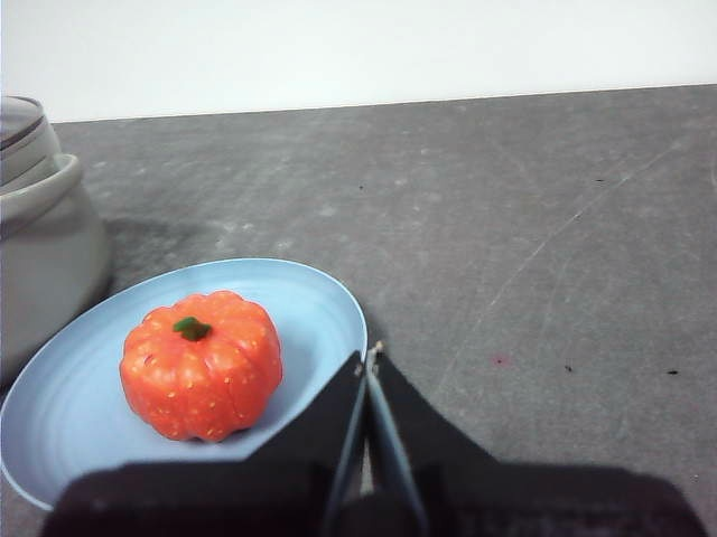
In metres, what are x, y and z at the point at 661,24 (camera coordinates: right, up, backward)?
(0.363, 0.300, -0.624)

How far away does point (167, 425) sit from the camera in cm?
24.7

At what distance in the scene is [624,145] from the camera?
1.700ft

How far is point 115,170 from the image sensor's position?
635mm

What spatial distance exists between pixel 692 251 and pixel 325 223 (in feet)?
0.939

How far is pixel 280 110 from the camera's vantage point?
78.6 cm

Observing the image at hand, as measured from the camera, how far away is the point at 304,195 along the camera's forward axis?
514mm

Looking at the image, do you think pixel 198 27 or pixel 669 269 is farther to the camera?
pixel 198 27

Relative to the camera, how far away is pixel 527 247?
0.384 metres

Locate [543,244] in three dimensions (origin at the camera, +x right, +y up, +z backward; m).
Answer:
(0.134, 0.017, -0.386)

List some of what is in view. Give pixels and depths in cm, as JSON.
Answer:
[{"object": "pumpkin", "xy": [201, 364], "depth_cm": 24.0}]

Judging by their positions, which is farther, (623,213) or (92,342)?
(623,213)

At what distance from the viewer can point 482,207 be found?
446 millimetres

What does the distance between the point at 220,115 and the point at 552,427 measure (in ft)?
2.315

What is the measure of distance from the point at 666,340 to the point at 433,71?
21.15 inches

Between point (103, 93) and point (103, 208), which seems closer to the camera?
point (103, 208)

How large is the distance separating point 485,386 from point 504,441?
3.6 cm

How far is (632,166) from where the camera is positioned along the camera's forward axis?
476mm
